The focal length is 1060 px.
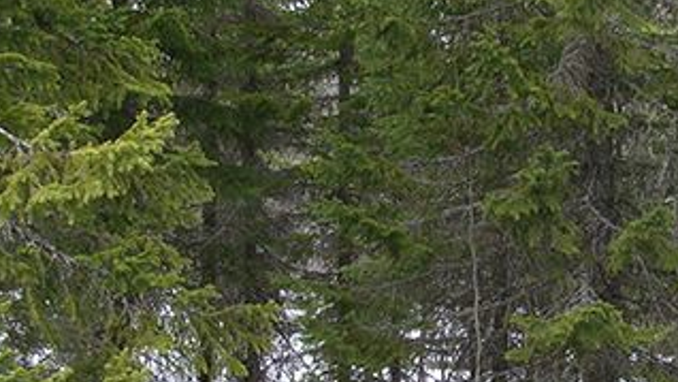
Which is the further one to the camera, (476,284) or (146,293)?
(476,284)

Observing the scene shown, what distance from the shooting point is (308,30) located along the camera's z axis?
558 inches

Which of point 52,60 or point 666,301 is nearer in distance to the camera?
point 52,60

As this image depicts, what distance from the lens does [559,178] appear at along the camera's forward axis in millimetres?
8802

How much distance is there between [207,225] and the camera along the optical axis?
1496cm

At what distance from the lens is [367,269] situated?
10.6 m

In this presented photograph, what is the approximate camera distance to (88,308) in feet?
22.9

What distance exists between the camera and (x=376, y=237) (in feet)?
33.3

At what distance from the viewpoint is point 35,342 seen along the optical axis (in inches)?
291

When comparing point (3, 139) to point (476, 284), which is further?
point (476, 284)

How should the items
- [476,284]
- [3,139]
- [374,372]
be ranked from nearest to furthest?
[3,139] < [476,284] < [374,372]

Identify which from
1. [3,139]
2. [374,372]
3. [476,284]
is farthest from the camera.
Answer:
[374,372]

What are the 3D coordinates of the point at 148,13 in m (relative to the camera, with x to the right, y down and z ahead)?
(-1.99, -1.87, 11.44)

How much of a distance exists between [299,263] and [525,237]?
707cm

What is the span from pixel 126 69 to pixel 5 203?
2.22 m

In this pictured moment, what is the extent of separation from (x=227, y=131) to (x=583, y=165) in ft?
17.3

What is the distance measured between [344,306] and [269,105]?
353 cm

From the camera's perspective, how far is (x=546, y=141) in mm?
9643

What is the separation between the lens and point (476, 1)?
9.53 meters

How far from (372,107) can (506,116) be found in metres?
1.93

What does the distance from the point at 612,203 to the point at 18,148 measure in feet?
18.5

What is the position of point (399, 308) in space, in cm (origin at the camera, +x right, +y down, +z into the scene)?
(61, 116, 1058)

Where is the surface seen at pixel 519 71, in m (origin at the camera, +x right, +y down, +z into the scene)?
(1.50, -1.00, 8.73)
